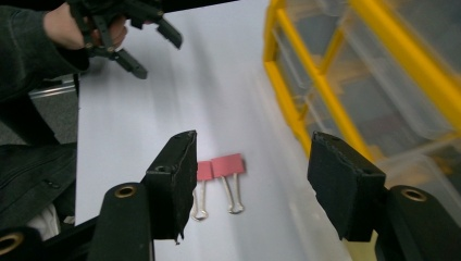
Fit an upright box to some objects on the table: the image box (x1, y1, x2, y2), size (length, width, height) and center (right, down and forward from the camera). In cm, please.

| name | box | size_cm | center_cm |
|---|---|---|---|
| pink binder clip | [211, 153, 245, 214] | [7.3, 4.1, 1.8] | [0.3, 7.0, 31.4] |

